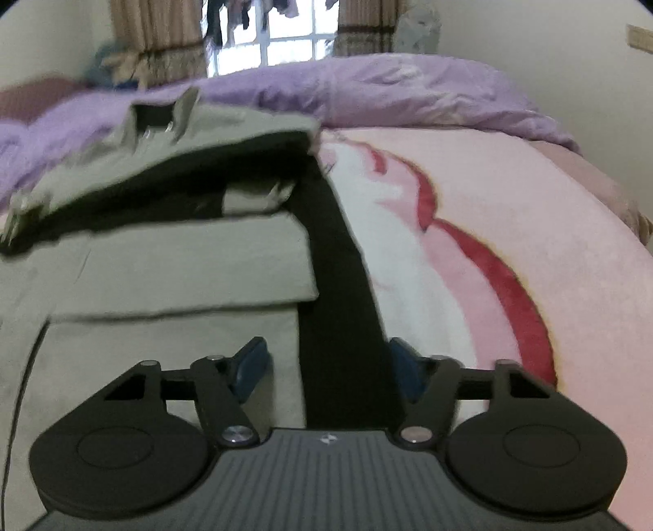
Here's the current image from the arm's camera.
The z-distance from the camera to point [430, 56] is 602 millimeters.
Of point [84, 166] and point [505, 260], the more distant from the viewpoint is point [84, 166].
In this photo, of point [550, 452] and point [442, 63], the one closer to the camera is point [550, 452].
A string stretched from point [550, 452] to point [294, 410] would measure 98 millimeters.
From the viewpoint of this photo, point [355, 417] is 108 millimeters away.
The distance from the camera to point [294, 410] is 117 millimeters.
